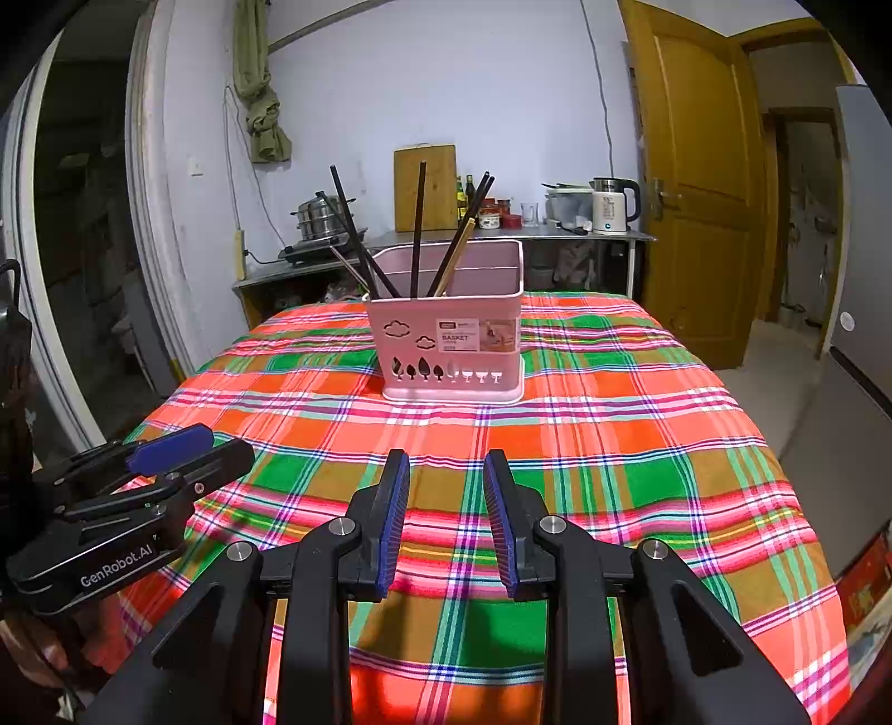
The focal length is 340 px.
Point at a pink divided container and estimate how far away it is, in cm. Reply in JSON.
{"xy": [450, 348], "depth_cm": 30.9}
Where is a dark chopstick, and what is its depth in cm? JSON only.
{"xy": [413, 290], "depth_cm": 30.9}
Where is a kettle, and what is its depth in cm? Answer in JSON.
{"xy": [611, 217], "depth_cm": 110.9}
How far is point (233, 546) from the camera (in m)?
0.065
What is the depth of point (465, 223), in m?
0.246
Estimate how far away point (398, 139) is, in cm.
139.5
